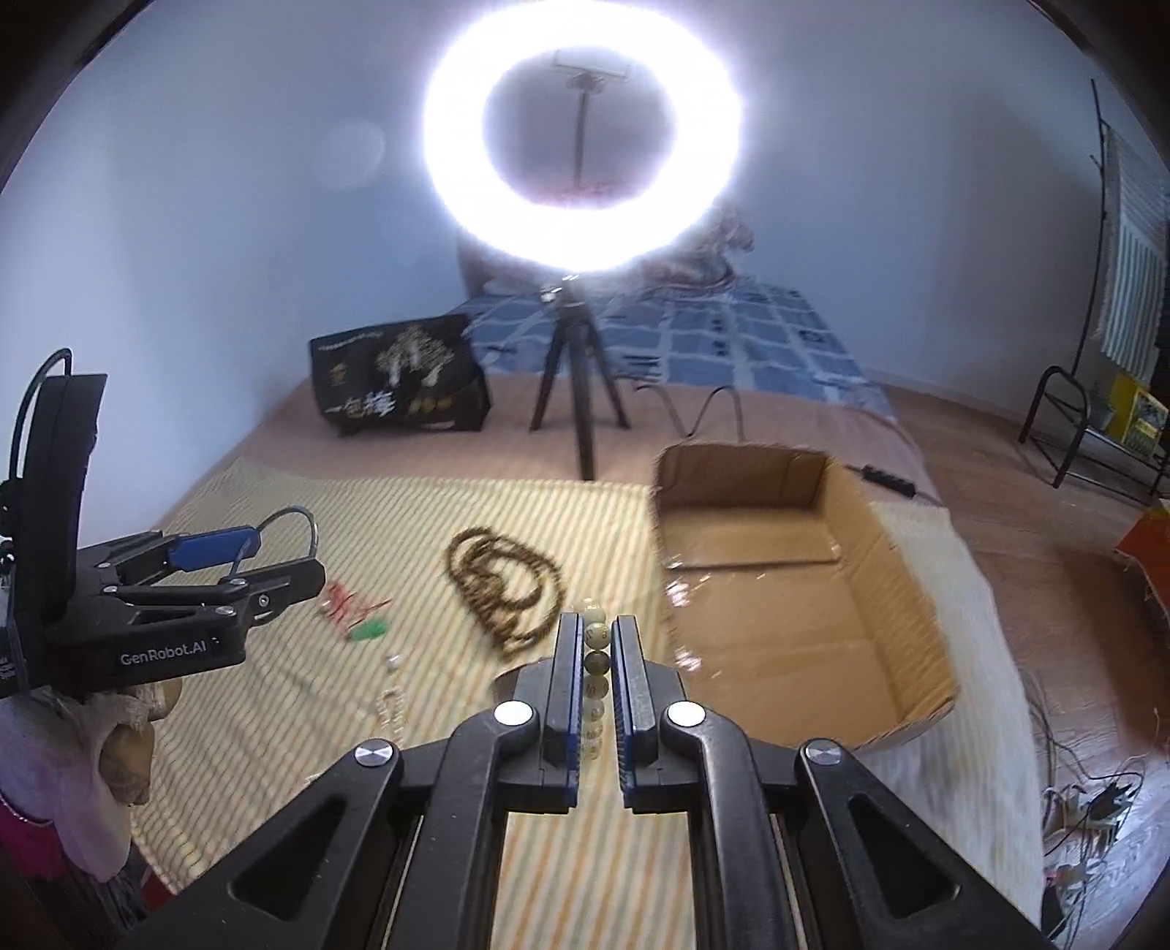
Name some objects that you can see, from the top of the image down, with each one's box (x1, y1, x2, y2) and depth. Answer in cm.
- blue checkered blanket: [456, 278, 894, 419]; 86.5 cm
- black tripod: [530, 281, 630, 481]; 41.2 cm
- black printed bag: [309, 314, 491, 435]; 49.7 cm
- cardboard box: [653, 443, 957, 749]; 30.4 cm
- green plastic object: [348, 617, 388, 641]; 30.9 cm

